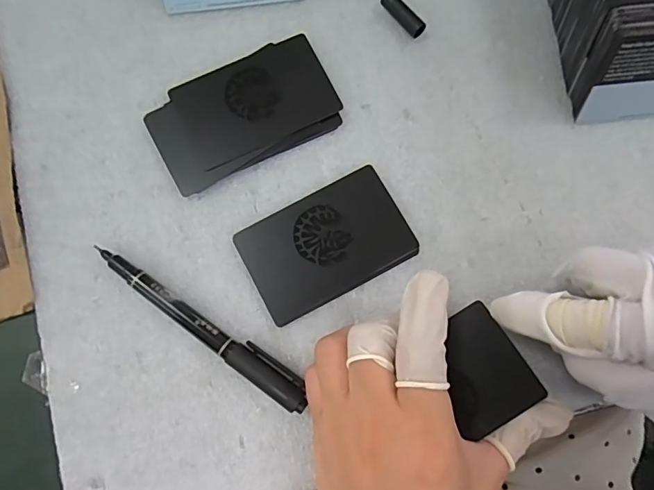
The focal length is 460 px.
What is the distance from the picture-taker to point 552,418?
0.219m

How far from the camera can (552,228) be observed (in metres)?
0.253

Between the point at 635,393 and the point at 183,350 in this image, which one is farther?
the point at 183,350

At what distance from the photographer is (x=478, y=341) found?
0.749ft

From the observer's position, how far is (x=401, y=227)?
0.819ft

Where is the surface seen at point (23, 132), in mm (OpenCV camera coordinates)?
(-168, -62, 257)

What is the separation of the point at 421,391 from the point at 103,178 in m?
0.198

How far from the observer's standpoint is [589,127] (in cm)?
26.5

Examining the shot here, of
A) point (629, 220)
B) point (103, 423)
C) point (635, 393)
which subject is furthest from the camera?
point (629, 220)

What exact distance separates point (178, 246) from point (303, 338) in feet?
0.272

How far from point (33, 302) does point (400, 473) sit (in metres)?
0.199

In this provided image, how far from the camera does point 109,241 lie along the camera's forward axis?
0.804 ft

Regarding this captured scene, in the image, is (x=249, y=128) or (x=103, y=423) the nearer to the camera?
(x=103, y=423)

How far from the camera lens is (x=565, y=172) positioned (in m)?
0.260

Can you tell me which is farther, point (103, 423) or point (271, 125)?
point (271, 125)

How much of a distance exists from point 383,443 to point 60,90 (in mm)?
252

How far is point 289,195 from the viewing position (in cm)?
25.5

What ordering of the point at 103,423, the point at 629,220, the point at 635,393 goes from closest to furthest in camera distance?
the point at 635,393
the point at 103,423
the point at 629,220

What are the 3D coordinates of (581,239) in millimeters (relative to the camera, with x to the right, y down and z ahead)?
(138, -3, 252)

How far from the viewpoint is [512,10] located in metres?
0.280

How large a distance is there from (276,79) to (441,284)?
0.478 ft

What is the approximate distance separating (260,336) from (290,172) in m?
0.091

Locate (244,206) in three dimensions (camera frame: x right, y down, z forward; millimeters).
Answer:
(-45, -21, 254)
